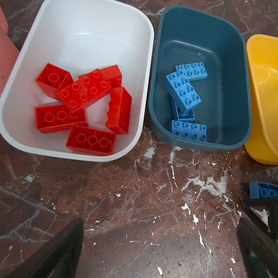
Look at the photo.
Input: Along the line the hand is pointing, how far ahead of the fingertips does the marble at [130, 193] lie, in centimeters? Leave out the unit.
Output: 11.9
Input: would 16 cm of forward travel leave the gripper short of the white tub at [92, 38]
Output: yes
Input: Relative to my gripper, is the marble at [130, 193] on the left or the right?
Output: left
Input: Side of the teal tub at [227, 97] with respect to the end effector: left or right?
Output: right
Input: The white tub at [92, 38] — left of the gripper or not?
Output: yes
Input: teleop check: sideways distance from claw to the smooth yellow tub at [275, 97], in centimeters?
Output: 27.1 right
